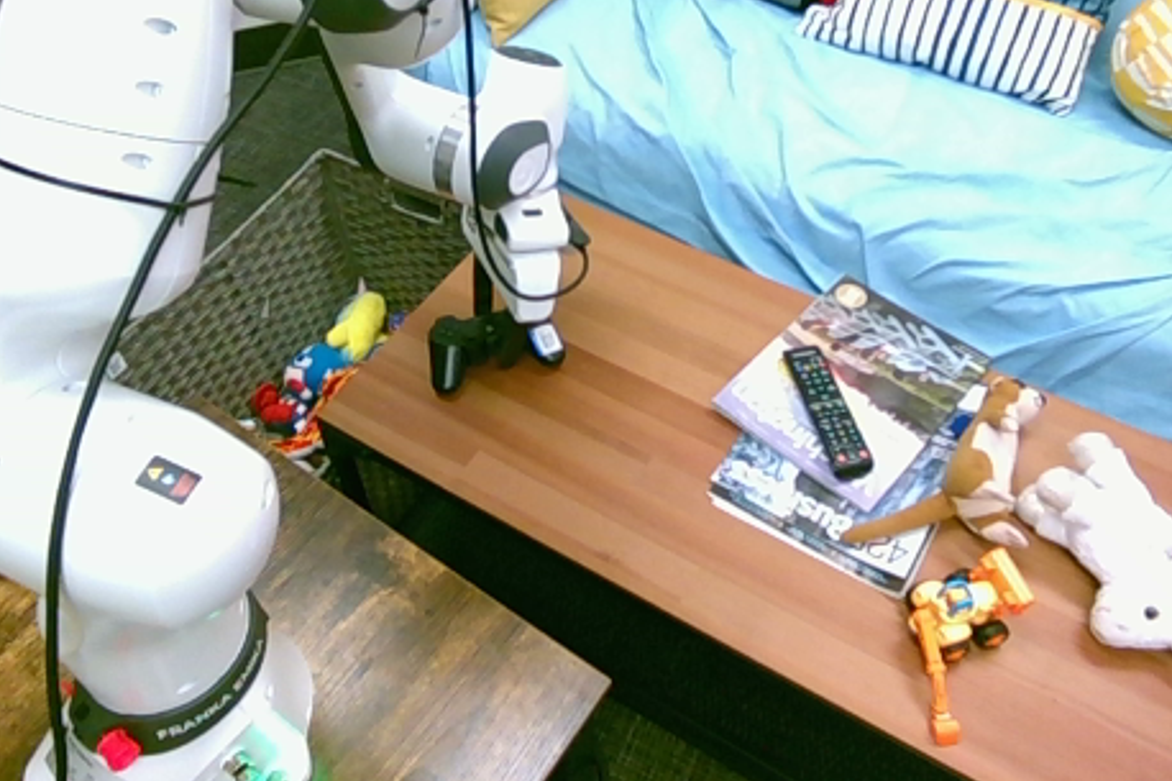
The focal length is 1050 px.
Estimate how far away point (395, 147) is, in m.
0.964
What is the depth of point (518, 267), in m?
1.043
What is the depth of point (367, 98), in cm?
91.0
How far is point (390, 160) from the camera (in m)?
0.974
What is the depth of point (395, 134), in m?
0.961
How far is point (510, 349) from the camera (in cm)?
114.9
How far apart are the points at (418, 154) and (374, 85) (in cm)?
8.4
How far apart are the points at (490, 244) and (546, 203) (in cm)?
10.3
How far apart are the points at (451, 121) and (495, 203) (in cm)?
8.4
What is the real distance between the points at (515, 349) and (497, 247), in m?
0.119
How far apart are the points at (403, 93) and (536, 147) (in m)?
0.133
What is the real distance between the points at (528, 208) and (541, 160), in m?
0.082
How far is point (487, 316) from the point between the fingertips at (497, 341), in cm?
4.1
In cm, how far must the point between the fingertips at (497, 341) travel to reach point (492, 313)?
4.2
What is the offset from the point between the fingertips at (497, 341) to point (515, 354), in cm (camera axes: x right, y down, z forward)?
2.4, 1.2, -4.6
